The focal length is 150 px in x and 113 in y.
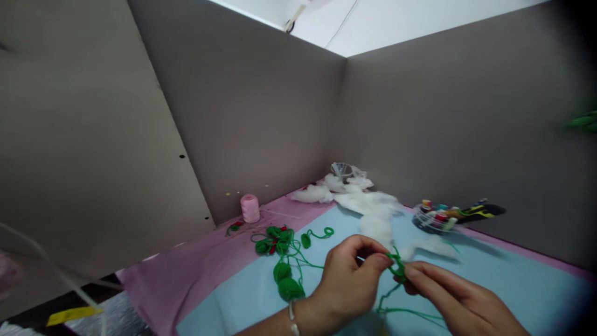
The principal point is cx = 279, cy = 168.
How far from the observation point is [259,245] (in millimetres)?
342

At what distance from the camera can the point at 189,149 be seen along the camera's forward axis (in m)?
0.29

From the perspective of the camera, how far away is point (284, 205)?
52.1 centimetres

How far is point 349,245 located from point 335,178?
0.38 m

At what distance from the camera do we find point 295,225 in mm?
428

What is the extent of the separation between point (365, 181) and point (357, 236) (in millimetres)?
393

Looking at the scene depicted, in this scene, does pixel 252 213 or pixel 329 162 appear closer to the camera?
pixel 252 213

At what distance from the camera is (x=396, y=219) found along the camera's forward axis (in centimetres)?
45.7

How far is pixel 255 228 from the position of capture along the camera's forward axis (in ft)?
1.36

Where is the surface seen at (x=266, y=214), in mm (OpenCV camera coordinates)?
(-42, 200, 476)

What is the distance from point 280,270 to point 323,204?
0.30m

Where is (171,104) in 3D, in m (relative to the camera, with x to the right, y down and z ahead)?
(-0.181, -0.140, 0.245)

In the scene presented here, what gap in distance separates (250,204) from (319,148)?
1.367 ft

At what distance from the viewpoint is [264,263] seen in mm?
327

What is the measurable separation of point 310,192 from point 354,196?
14.5cm

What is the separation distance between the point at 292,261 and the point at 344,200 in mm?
283

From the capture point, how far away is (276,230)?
0.38 meters

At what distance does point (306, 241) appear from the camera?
1.213 feet

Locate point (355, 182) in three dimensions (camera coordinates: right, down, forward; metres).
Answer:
(0.278, 0.072, 0.538)
